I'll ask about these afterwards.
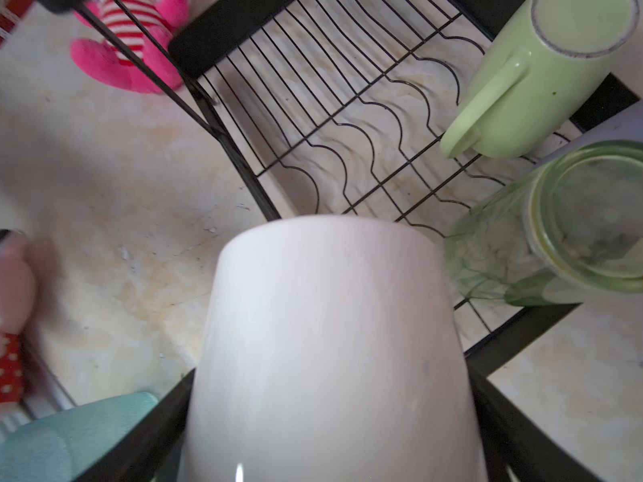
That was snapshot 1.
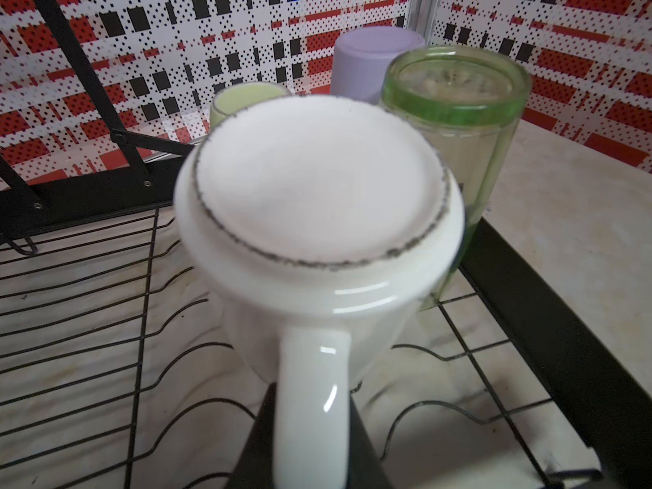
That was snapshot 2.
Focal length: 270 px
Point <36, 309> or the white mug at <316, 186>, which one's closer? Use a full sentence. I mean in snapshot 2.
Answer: Between the white mug at <316, 186> and point <36, 309>, the one closer to the camera is the white mug at <316, 186>.
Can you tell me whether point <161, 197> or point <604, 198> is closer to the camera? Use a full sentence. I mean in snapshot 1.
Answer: Looking at point <161, 197> and point <604, 198>, the camera sits closer to point <604, 198>.
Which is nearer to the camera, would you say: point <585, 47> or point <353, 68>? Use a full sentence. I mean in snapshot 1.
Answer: Of the two, point <585, 47> and point <353, 68>, the one nearest the camera is point <585, 47>.
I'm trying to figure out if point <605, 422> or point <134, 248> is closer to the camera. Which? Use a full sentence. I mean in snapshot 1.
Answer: Of point <605, 422> and point <134, 248>, nearest the camera position is point <605, 422>.
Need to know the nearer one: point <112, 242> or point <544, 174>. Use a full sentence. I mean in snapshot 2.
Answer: The nearer to the camera, of point <112, 242> and point <544, 174>, is point <112, 242>.
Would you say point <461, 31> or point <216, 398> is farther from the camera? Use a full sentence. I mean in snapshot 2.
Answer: Comparing point <461, 31> with point <216, 398>, the object at greater depth is point <461, 31>.
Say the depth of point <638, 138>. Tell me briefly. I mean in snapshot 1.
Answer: Measured from the camera, point <638, 138> is 13.9 centimetres away.
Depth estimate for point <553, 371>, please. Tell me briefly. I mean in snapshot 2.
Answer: The depth of point <553, 371> is 17.6 centimetres.
